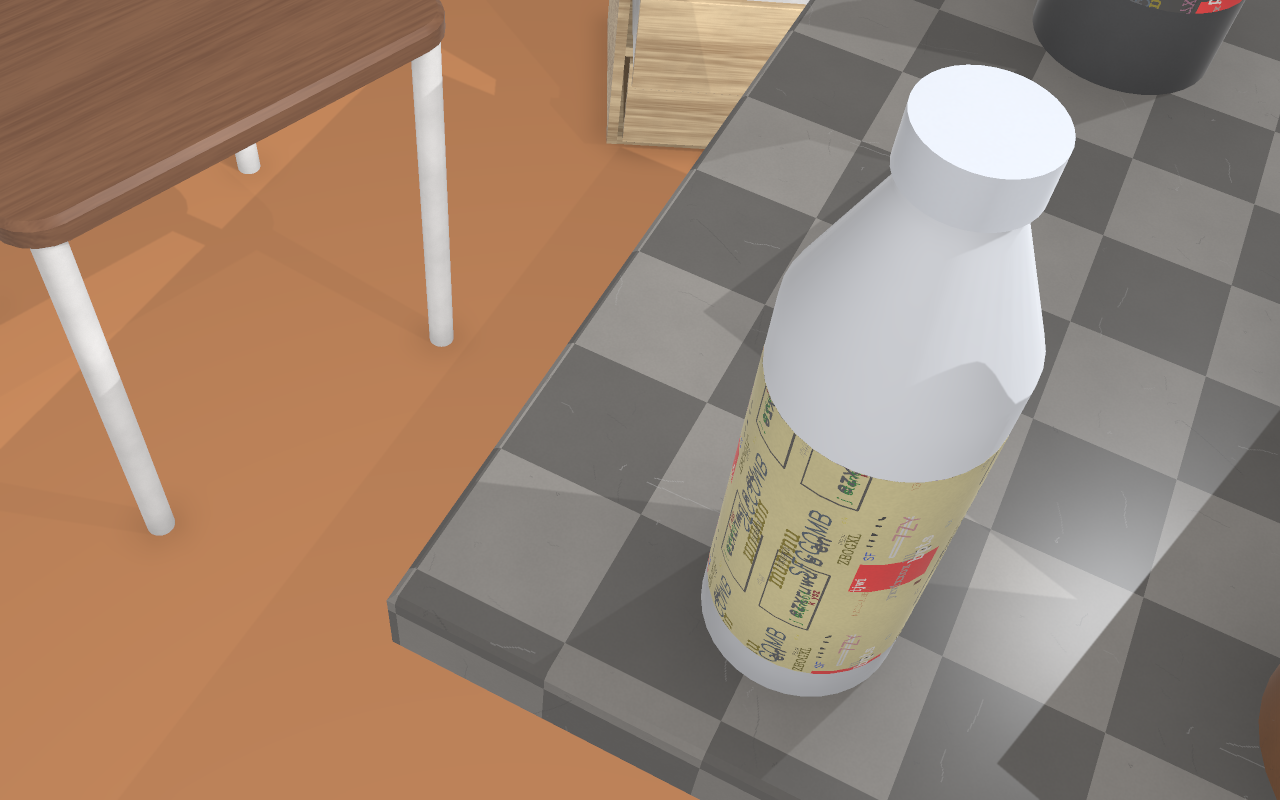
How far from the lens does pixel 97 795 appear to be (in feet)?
3.867

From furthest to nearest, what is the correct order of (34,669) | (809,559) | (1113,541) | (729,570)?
1. (34,669)
2. (1113,541)
3. (729,570)
4. (809,559)

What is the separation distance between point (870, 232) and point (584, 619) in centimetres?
16.3

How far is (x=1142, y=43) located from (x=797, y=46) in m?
0.135

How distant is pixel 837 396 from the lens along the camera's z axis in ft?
0.845

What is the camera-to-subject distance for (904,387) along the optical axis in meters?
0.251

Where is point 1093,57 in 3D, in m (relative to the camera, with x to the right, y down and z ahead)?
(0.183, -0.138, 0.522)

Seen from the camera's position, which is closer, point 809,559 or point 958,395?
point 958,395

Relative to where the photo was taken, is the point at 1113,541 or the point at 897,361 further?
the point at 1113,541

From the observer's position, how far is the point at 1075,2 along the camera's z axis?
0.516 m

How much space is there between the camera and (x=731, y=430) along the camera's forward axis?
1.341ft

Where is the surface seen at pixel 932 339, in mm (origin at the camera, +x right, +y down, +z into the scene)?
(55, -11, 245)

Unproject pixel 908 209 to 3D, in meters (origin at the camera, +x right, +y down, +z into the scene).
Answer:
(0.049, -0.035, 0.237)

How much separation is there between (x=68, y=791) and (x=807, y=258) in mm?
1134

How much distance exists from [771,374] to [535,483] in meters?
0.132

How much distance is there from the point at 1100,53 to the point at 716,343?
0.219 meters

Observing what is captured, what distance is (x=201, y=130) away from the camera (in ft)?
3.443

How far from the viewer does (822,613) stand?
31.8cm

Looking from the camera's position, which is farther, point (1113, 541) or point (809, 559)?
point (1113, 541)

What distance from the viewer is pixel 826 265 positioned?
25.8cm

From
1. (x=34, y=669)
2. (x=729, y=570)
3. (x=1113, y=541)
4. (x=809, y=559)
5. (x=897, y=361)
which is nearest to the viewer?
(x=897, y=361)

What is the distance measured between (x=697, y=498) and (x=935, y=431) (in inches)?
5.71

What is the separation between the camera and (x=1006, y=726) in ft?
1.170
